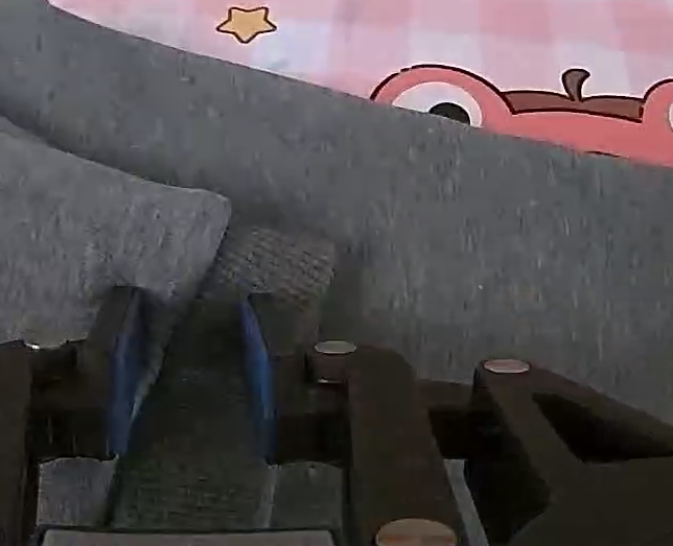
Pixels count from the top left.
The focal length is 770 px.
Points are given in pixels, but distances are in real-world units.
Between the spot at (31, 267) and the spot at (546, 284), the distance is 11.8cm.
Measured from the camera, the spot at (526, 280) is 18.8cm away.
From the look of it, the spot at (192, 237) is 14.3cm from the camera.
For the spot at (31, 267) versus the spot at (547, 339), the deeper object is the spot at (547, 339).
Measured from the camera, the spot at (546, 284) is 18.8cm away.
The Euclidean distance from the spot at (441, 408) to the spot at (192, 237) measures 6.6cm.
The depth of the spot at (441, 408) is 9.6cm.
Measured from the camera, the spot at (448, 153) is 20.3cm away.
